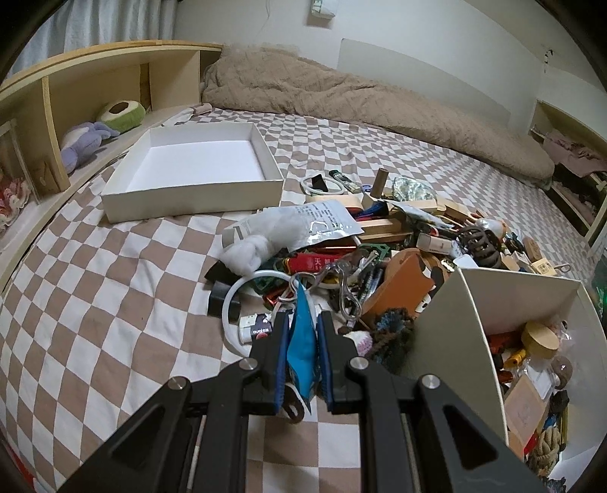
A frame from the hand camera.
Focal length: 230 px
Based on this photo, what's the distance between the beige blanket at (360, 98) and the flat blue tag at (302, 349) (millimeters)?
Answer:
Around 981 mm.
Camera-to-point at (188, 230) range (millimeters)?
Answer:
Around 269 mm.
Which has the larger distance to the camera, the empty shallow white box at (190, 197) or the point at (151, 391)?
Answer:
The empty shallow white box at (190, 197).
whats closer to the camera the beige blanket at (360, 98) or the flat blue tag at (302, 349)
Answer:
The flat blue tag.
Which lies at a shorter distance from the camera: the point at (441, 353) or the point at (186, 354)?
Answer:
The point at (441, 353).
